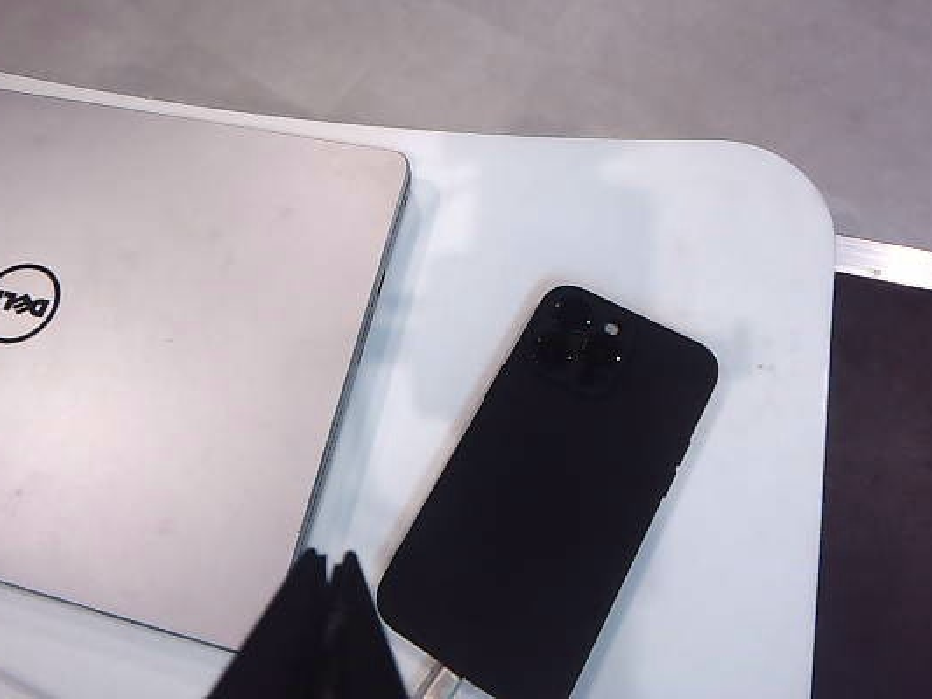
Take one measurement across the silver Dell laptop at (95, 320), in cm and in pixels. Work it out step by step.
Actual size ≈ 23.2 cm
Endpoints: (51, 594), (129, 111)
Size in pixels = √((129 - 51)² + (594 - 111)²) = 489 px
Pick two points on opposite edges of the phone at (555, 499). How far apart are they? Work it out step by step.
Actual size ≈ 7.9 cm
Endpoints: (456, 450), (640, 542)
Size in pixels = √((640 - 456)² + (542 - 450)²) = 206 px
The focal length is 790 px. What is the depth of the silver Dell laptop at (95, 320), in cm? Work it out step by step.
Depth = focal length · actual size / size in pixels = 790 · 23.2 / 489 = 37.5 cm
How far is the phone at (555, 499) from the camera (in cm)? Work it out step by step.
Depth = focal length · actual size / size in pixels = 790 · 7.9 / 206 = 30.3 cm
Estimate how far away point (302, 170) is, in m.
0.388
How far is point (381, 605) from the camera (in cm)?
31.3
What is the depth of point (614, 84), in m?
1.257
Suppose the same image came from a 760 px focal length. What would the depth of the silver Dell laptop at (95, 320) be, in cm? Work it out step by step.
Depth = focal length · actual size / size in pixels = 760 · 23.2 / 489 = 36.1 cm
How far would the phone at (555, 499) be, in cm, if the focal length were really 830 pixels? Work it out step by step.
Depth = focal length · actual size / size in pixels = 830 · 7.9 / 206 = 31.8 cm
